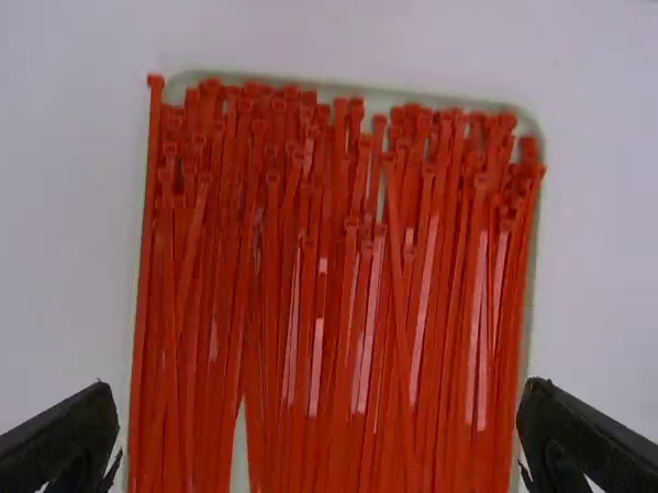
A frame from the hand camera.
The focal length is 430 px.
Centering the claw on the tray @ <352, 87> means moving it 0.9 inches right and 1.7 inches up.
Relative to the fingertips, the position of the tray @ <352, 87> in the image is higher.
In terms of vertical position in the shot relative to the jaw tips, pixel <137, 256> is further up.
